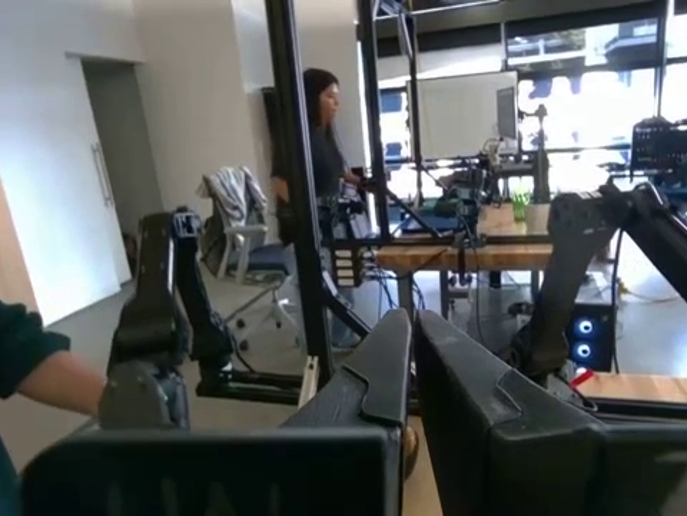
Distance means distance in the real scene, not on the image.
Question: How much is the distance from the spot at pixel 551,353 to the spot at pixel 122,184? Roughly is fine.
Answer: around 4.0 m

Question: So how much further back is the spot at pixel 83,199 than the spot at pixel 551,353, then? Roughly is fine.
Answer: around 3.0 m

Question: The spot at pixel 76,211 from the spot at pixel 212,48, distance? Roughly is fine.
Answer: around 1.6 m

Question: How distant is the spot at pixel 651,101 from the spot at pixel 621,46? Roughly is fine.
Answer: around 0.5 m

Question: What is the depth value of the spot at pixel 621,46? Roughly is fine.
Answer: around 3.5 m

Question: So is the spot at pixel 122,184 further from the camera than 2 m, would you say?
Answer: yes

